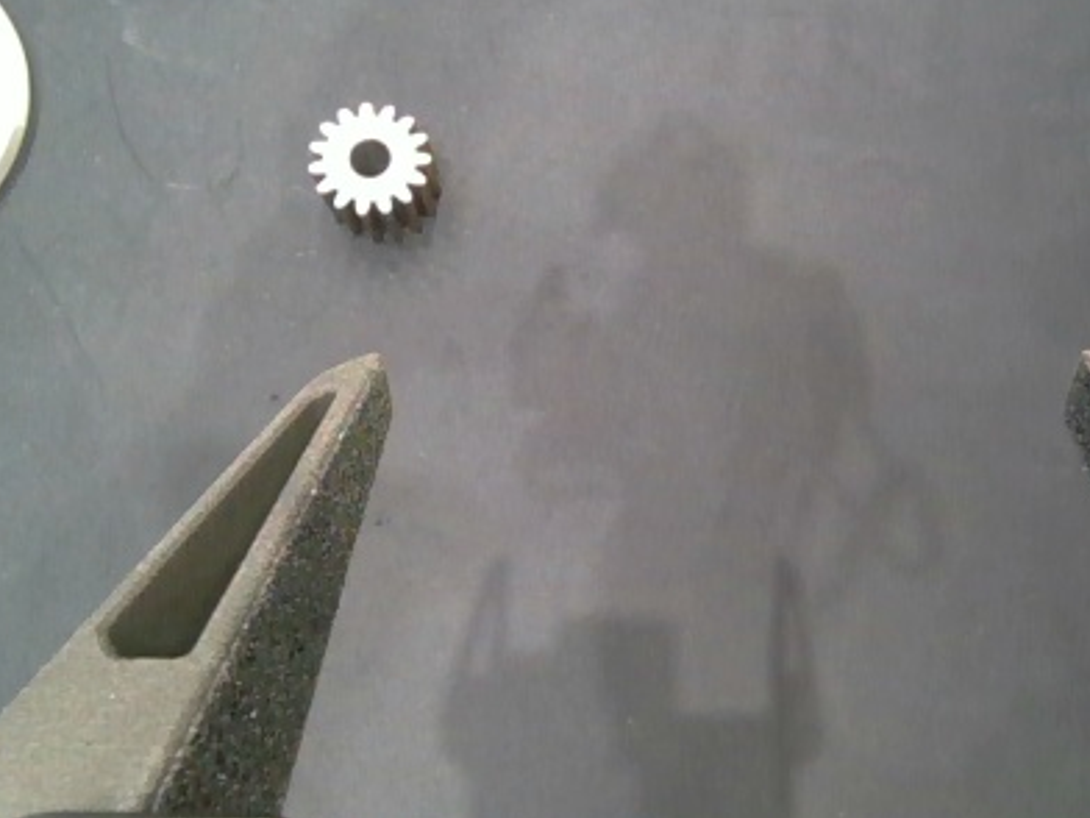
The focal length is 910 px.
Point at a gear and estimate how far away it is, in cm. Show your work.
Location: (371, 168)
Endpoints: (317, 186), (432, 155)
Size in pixels = √((432 − 317)² + (186 − 155)²) = 119 px
Actual size ≈ 4.1 cm
Depth = focal length × actual size ÷ size in pixels = 910 × 4.1 ÷ 119 = 31.4 cm
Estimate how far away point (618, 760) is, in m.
0.315
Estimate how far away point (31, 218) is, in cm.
33.0
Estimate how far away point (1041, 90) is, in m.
0.371
